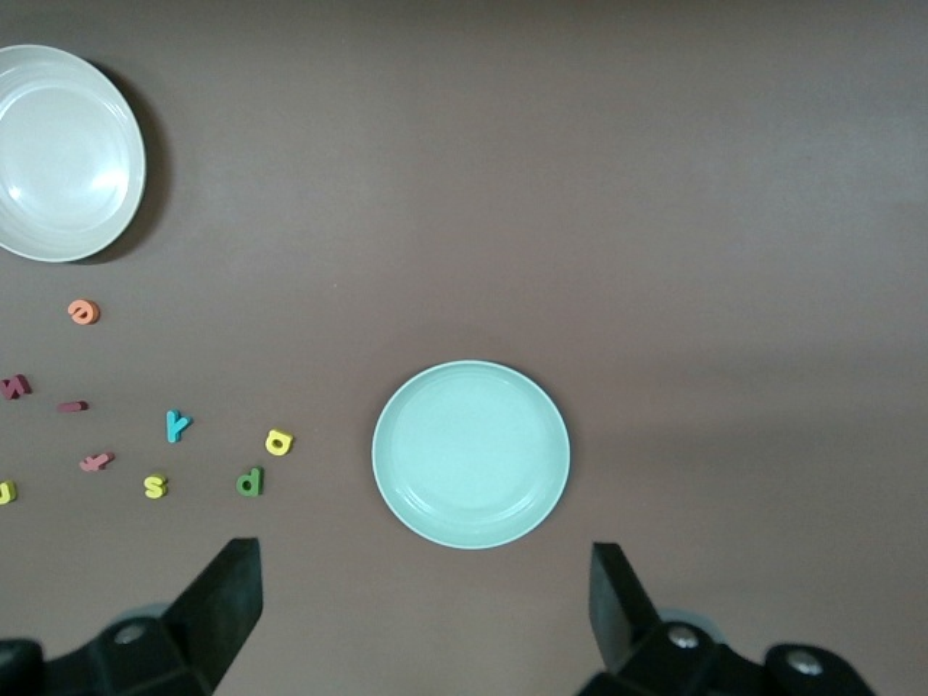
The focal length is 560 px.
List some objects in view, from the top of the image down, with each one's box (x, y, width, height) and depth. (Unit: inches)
white plate: [0, 45, 145, 217]; 21.9 in
orange letter: [68, 299, 32, 26]; 22.8 in
turquoise plate: [373, 361, 197, 189]; 23.0 in
blue letter: [167, 410, 26, 34]; 23.4 in
yellow letter: [265, 429, 29, 28]; 23.6 in
yellow letter: [144, 476, 24, 23]; 23.9 in
yellow letter: [0, 480, 17, 25]; 24.4 in

